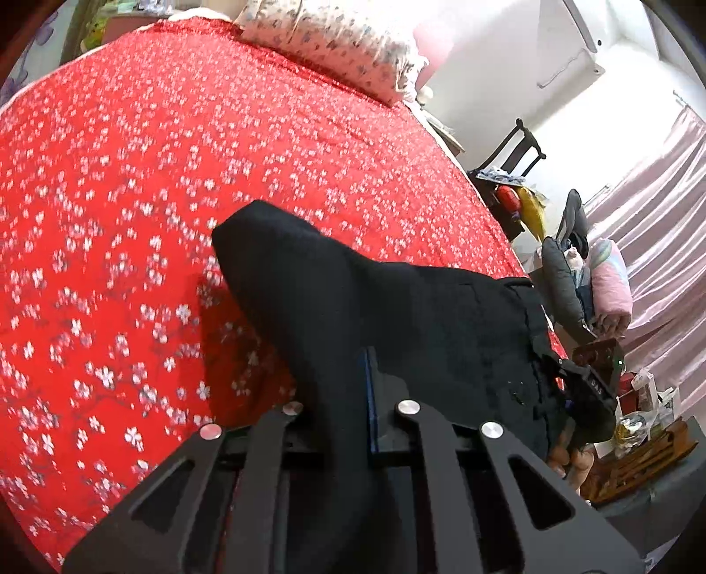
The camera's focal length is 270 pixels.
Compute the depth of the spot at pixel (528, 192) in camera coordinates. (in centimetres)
140.1 centimetres.
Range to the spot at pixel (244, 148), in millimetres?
292 millimetres.
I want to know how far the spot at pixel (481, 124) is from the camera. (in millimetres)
1759 millimetres.
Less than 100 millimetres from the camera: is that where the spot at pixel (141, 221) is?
No.
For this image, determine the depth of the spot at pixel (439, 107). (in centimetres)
162.4 centimetres.
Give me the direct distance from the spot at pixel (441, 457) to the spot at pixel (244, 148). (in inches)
14.1 inches.
